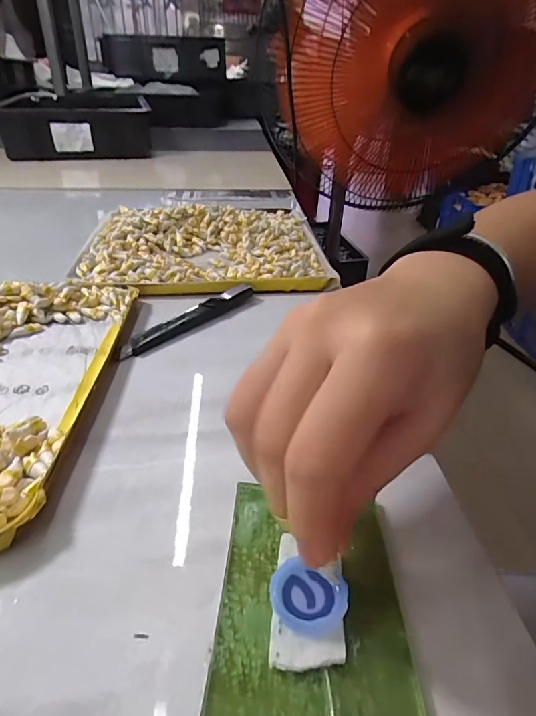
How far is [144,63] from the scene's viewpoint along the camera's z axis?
4.241 feet

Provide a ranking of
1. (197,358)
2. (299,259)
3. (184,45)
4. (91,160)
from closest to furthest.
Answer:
(197,358)
(299,259)
(91,160)
(184,45)

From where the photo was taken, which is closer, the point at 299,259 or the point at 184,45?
the point at 299,259

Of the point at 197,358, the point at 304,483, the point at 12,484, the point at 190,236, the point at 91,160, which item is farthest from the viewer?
the point at 91,160

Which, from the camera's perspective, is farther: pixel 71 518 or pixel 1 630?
pixel 71 518

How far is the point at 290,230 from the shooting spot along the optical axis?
1.576ft

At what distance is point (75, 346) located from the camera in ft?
0.989

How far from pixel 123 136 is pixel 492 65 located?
0.761 metres

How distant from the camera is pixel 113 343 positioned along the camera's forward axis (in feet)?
1.001

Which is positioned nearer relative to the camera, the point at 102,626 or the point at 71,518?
the point at 102,626

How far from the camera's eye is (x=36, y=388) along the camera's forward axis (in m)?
0.266

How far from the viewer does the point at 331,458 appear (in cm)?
12.2

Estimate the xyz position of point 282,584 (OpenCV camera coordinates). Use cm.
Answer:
(0.5, 8.4, 16.1)

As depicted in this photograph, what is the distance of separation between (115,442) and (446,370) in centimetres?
17.0

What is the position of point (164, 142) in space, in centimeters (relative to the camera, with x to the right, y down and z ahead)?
(-32.1, -66.8, 135.3)

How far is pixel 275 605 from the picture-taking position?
0.155 m

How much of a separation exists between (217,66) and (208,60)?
0.029 meters

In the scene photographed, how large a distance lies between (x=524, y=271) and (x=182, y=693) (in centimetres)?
29.9

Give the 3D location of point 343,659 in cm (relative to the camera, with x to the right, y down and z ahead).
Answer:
(2.5, 9.9, 14.3)

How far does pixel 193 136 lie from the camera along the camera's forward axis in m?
1.298

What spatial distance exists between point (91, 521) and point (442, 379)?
6.18 inches

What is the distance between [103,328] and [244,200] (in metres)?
0.412

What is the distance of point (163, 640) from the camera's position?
0.500ft
